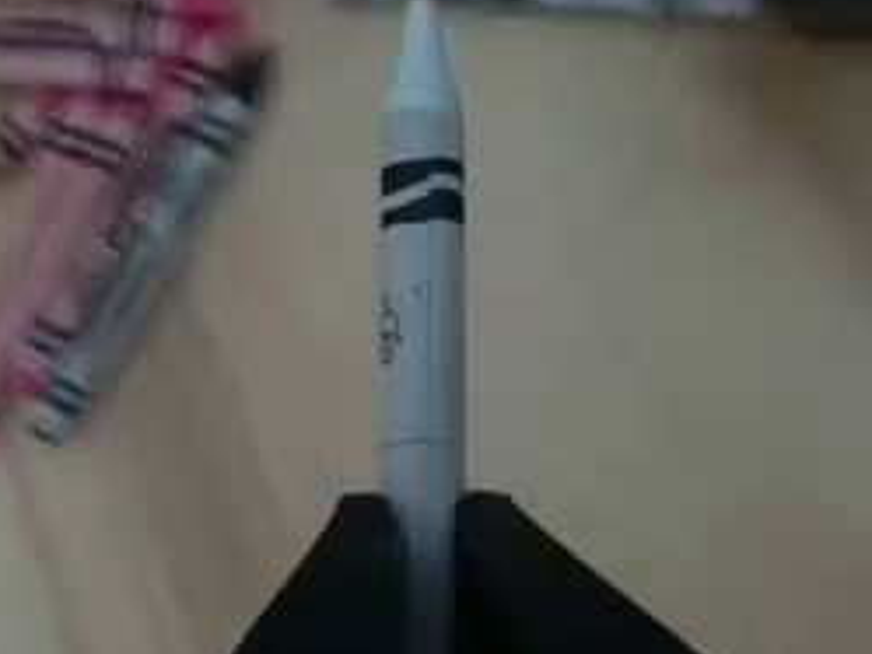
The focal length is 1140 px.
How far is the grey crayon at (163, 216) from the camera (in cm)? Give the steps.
True size ≈ 8.7 cm
Edge pixels: (50, 443), (239, 65)
Size in the image = √((239 - 50)² + (443 - 65)²) = 423 px
Distance = focal length · true size / size in the image = 1140 · 8.7 / 423 = 23.4 cm
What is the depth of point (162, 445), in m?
0.229
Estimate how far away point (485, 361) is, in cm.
21.2
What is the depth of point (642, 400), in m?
0.203
